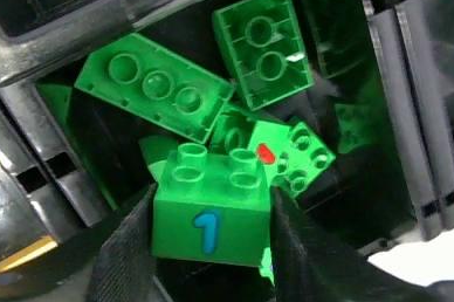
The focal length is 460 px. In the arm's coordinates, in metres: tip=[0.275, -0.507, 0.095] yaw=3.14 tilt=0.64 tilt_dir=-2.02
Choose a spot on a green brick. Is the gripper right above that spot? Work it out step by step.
Green brick: pixel (210, 205)
Where the gripper would land: (213, 192)
Offset right in the picture ≈ -0.006 m
Offset up in the picture ≈ 0.005 m (as if seen from straight overhead; perspective puts the point's pixel below the landing spot)
Picture right, in the arm's axes = (cos(yaw), sin(yaw)) = (cos(3.14), sin(3.14)) = (-1.000, 0.002)
Picture up, in the arm's axes = (-sin(yaw), cos(yaw)) = (-0.002, -1.000)
Move = offset right * picture right + offset up * picture up = -0.006 * (-1.000, 0.002) + 0.005 * (-0.002, -1.000) = (0.006, -0.005) m
Target = tip + move = (0.275, -0.507) + (0.006, -0.005) = (0.281, -0.512) m
Distance to move = sqrt(0.006^2 + (-0.005)^2) = 0.008 m
Lined up (within 0.02 m)? 0.008 < 0.02, so yes
